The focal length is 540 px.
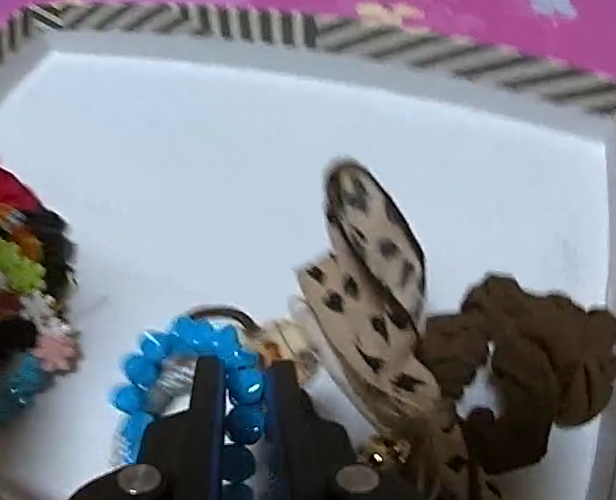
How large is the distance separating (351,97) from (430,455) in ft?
0.549

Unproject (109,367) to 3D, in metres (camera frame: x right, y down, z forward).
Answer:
(-0.066, 0.040, 0.170)

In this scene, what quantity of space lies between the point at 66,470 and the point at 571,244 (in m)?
0.196

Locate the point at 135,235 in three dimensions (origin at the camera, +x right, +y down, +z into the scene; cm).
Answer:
(-6.7, -0.5, 20.2)

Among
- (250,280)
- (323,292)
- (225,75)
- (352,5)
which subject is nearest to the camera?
(323,292)

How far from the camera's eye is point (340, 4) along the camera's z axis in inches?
11.98

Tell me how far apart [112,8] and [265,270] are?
175 millimetres

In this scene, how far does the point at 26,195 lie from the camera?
20.5cm

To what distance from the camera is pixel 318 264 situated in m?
0.161

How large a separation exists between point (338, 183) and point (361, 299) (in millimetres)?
34

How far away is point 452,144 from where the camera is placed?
0.730ft

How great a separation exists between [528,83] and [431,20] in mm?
102

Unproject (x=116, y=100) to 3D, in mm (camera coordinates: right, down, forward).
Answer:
(-97, -77, 255)

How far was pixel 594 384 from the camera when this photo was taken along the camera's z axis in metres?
0.139

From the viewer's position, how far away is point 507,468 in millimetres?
126

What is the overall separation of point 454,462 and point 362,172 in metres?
0.078

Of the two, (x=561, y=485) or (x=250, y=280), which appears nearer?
(x=561, y=485)

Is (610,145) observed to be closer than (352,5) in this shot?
Yes

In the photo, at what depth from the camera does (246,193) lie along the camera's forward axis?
212mm

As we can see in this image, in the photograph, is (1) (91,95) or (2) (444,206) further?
(1) (91,95)

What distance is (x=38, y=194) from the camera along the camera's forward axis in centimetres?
21.9

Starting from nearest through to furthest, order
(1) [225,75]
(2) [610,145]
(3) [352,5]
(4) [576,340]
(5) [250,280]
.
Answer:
(4) [576,340] < (5) [250,280] < (2) [610,145] < (1) [225,75] < (3) [352,5]

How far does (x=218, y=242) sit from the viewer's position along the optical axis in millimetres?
198
